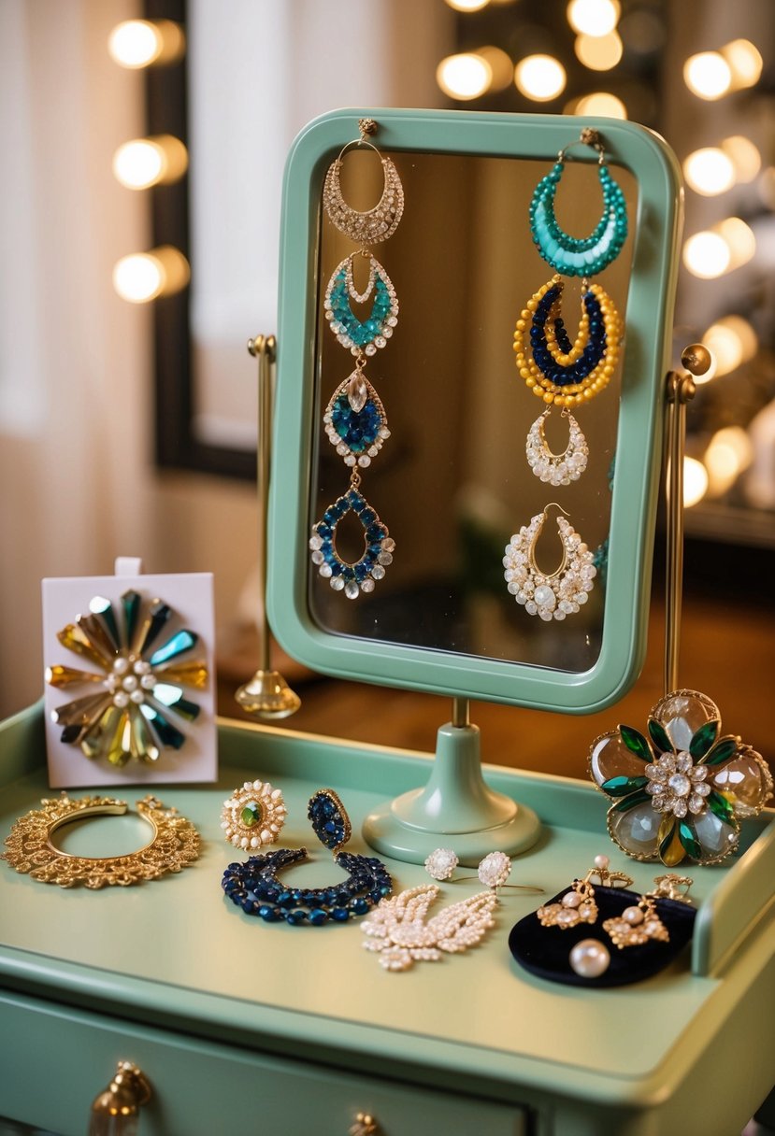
So how far away from us is the white display card seen at (131, 678) in this picture?
roughly 41.0 inches
So how far away from us is the mirror glass seen at (468, 409) in this picture?
roughly 37.7 inches
So how far away from us is the gold crystal flower ornament seen at (680, 783) in this picture?
roughly 37.2 inches
So how far away from us is the brass rod seen at (674, 497) in this picture?
roughly 37.4 inches
What's the grasp width for the gold crystal flower ornament seen at (680, 783)?
roughly 3.1 inches
Measure longest side of the mirror glass seen at (468, 409).
roughly 10.2 inches
How wide does the mirror glass seen at (468, 409) measure?
roughly 6.8 inches
